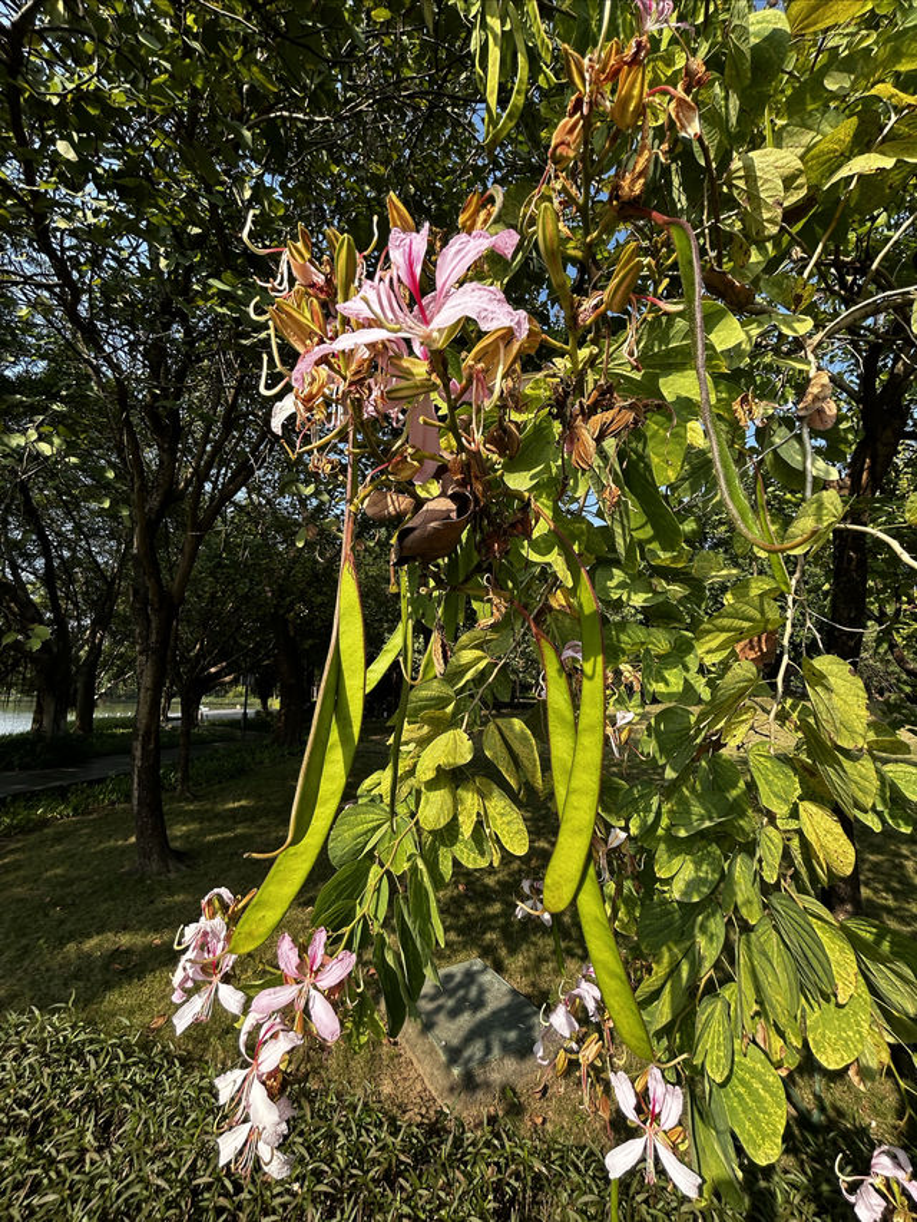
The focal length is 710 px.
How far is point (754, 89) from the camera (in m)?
0.455
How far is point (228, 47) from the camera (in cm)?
155.5
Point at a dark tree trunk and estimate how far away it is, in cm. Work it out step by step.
Position in the image: (149, 742)
Opposite edges: (141, 596), (149, 871)
Size in the image = √((149 - 141)² + (871 - 596)²) = 275 px
True size ≈ 131.5 cm
Depth = focal length · true size / size in the image = 710 · 131.5 / 275 = 339.5 cm
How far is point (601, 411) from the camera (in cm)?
47.3
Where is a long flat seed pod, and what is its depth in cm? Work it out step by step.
Position in the image: (591, 883)
Opposite edges: (535, 629), (638, 1055)
Size in the image = √((638 - 535)² + (1055 - 629)²) = 438 px
True size ≈ 19.8 cm
Depth = focal length · true size / size in the image = 710 · 19.8 / 438 = 32.1 cm
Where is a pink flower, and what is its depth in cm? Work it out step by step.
Position in the image: (419, 305)
Opposite edges: (298, 360), (516, 242)
Size in the image = √((516 - 298)² + (360 - 242)²) = 248 px
True size ≈ 11.9 cm
Depth = focal length · true size / size in the image = 710 · 11.9 / 248 = 34.1 cm
